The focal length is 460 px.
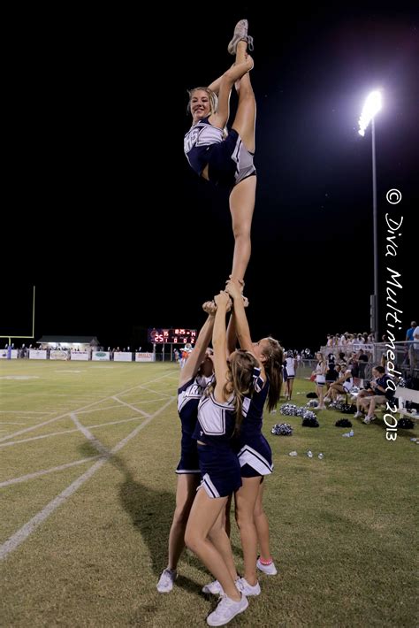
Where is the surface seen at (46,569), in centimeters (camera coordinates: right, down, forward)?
(-132, 207, 373)

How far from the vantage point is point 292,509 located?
209 inches

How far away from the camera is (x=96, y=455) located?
7809 millimetres

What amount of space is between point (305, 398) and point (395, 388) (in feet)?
19.1

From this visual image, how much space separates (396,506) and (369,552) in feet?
5.01

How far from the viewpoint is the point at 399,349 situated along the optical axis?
13375 millimetres

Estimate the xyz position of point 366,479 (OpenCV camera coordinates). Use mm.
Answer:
(2296, 2425, 6719)

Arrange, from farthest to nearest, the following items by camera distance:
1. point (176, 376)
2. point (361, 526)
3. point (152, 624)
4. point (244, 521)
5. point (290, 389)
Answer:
point (176, 376), point (290, 389), point (361, 526), point (244, 521), point (152, 624)

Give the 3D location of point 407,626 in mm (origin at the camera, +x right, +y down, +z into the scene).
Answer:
(1282, 2027, 2979)

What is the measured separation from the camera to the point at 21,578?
3.56m

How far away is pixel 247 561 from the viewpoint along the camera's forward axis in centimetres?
345

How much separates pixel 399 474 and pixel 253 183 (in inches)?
219

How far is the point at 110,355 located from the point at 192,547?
5182cm

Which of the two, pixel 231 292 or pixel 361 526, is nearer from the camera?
pixel 231 292

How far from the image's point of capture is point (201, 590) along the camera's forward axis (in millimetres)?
3498

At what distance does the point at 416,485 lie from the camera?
643cm

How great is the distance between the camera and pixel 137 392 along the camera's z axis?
18.4 metres

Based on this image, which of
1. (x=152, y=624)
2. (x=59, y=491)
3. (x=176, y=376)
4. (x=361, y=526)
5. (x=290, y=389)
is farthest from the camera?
(x=176, y=376)

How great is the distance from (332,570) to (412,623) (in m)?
0.81

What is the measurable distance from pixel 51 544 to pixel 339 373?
14719 mm

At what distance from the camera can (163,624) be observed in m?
2.98

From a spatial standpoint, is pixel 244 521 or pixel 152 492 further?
pixel 152 492

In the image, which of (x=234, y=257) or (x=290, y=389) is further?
(x=290, y=389)
